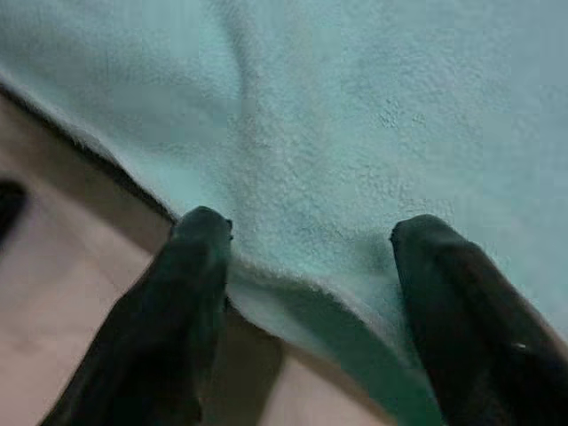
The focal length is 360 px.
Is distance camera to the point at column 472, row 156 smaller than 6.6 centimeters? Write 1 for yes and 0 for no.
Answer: 0
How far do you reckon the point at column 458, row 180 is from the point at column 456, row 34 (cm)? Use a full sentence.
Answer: Taking depth into account, the point at column 458, row 180 and the point at column 456, row 34 are 5.5 centimeters apart.
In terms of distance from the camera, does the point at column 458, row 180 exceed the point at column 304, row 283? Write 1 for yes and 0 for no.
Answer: 1
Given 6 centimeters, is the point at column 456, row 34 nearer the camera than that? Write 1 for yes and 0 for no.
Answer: 0
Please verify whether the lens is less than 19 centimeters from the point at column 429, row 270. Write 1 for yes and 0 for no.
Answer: 1
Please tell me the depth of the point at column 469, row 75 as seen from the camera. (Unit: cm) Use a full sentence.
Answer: The point at column 469, row 75 lies at roughly 13.0 centimeters from the camera.
